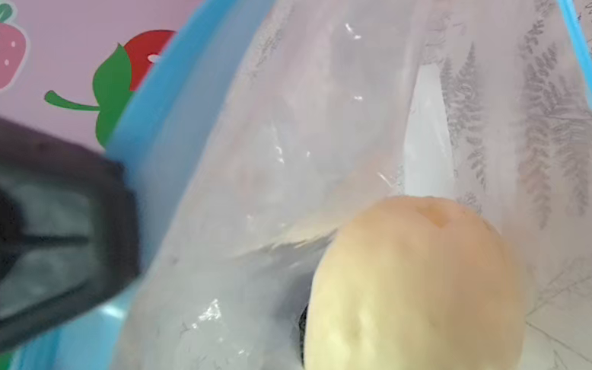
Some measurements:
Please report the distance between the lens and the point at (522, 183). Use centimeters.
Approximately 23.6 cm.
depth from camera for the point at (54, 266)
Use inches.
Approximately 2.9 in.
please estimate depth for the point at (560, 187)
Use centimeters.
Approximately 21.9 cm.
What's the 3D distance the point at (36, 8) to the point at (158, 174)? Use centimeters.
Approximately 60.4 cm.
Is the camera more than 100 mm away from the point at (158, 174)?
No.
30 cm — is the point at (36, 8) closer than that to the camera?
No.
